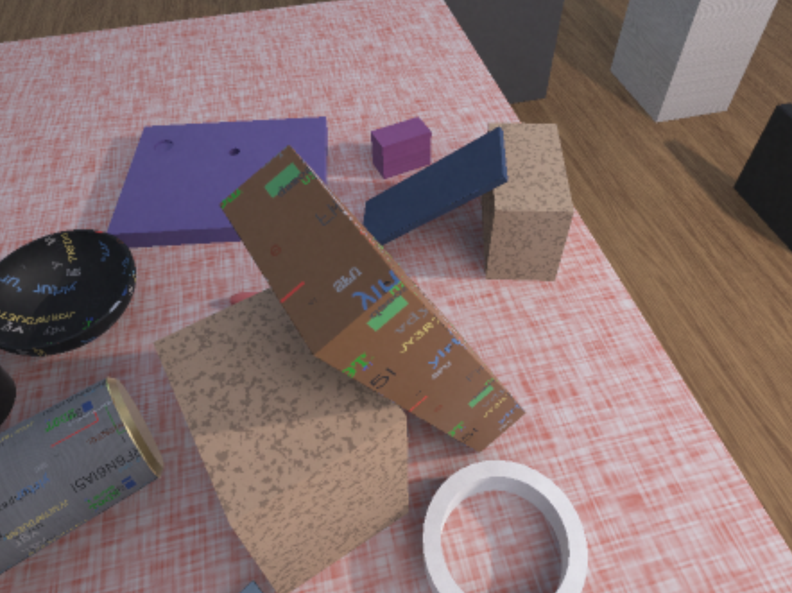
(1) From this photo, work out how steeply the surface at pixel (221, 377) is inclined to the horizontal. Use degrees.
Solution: 0 deg.
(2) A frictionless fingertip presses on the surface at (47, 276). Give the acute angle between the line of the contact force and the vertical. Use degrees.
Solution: 43 deg.
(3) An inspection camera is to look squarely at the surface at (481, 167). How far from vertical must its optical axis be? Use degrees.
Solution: 38 deg.
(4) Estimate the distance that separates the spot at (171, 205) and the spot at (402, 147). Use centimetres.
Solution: 22.6 centimeters.
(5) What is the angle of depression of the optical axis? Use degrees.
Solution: 53 deg.
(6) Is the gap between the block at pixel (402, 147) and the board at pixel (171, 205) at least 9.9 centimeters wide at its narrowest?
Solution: No.
